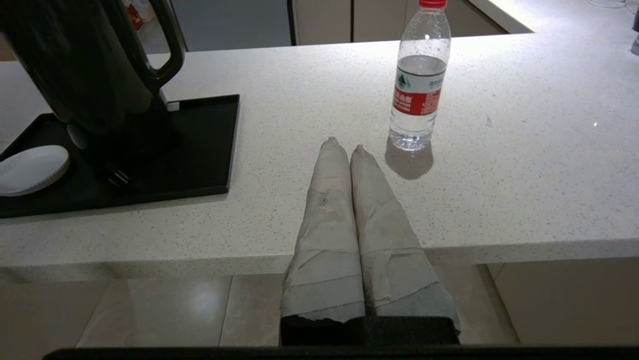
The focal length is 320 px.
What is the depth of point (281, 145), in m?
0.487
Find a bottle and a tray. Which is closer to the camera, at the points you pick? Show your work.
Bottle: at (419, 85), depth ≈ 39.6 cm
Tray: at (209, 145), depth ≈ 49.2 cm
Comparison: 39.6 < 49.2
Closer: bottle
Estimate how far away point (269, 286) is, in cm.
115.3
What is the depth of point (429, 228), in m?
0.364
